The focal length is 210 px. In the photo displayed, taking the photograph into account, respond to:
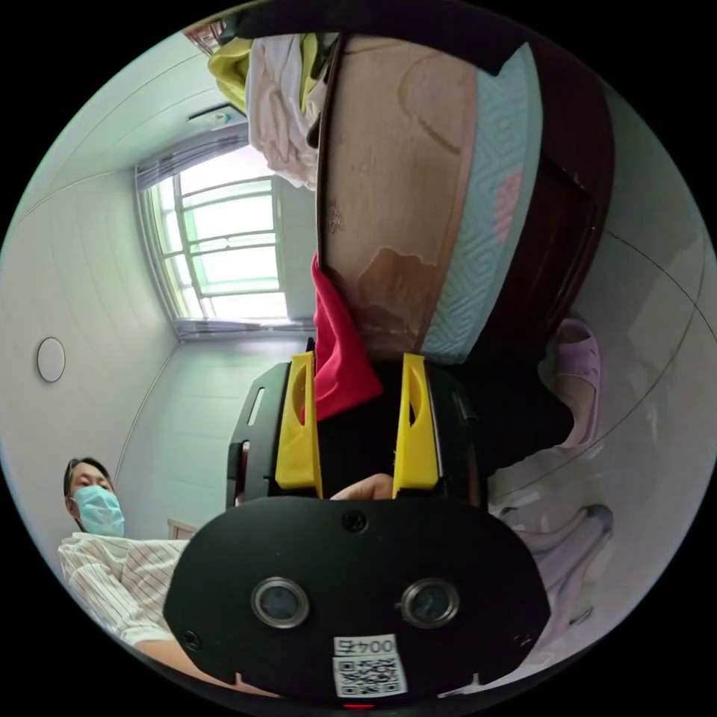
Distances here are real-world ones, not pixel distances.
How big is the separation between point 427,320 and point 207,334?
3.565 meters

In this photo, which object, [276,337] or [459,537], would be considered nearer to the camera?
[459,537]

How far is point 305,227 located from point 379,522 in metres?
2.663

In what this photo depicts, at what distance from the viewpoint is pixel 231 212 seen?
1.816 m

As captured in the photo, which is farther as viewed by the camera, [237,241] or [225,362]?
[225,362]

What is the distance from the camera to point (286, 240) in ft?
7.043

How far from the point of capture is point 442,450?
6.8 centimetres

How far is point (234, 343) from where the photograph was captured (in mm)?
2894

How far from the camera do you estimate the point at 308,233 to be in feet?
6.942

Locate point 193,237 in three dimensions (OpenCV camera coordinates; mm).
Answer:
(-2207, -1651, 1904)

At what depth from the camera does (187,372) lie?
240.7 centimetres

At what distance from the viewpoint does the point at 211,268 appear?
2303 millimetres

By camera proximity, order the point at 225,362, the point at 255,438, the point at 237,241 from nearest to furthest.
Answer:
1. the point at 255,438
2. the point at 237,241
3. the point at 225,362

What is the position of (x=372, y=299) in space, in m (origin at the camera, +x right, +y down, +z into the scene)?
(0.014, -0.077, 0.245)

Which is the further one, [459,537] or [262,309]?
[262,309]

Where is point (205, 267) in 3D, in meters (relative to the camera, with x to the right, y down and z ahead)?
(-2.179, -1.345, 2.267)

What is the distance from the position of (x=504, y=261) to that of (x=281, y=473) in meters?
0.262

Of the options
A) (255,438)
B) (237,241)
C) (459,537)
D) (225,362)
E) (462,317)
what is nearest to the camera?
(459,537)

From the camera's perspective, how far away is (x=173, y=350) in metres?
2.568

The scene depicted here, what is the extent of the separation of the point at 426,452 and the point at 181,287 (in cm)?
382.9

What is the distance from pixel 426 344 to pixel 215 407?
107.86 inches

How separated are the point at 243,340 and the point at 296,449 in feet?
11.260

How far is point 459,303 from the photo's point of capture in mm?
223
